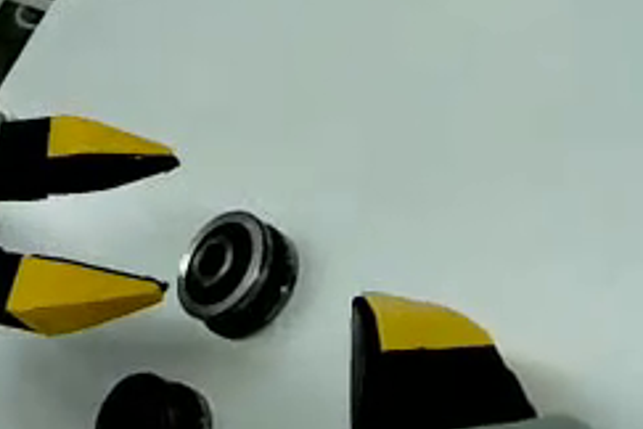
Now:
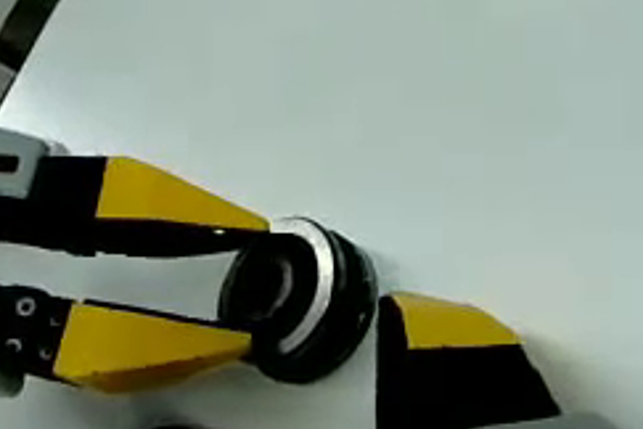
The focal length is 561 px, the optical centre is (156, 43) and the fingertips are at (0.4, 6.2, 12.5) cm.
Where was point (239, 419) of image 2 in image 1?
[194, 370]
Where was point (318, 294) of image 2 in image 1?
[249, 268]
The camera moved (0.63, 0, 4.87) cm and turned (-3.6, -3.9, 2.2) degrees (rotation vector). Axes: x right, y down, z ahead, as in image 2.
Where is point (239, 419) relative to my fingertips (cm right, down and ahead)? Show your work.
Same point in image 1: (194, 370)
Lens distortion: too large to triangulate
Estimated depth: about 13.2 cm
Right of the camera: about 2.3 cm
Down from the camera: about 10.7 cm
Offset = (right, down, depth) - fingertips = (2.3, 10.7, 13.2) - (0.4, 6.2, 12.5) = (1.9, 4.5, 0.7) cm
Would the fingertips close on that exact spot? no
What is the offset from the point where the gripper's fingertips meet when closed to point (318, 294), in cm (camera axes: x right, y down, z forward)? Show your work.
Same point in image 1: (249, 268)
Lens distortion: too large to triangulate
Estimated depth: about 11.8 cm
Right of the camera: about 3.8 cm
Down from the camera: about 5.9 cm
Offset = (right, down, depth) - fingertips = (3.8, 5.9, 11.8) - (0.4, 6.2, 12.5) = (3.4, -0.3, -0.7) cm
Would the fingertips close on that exact spot? maybe
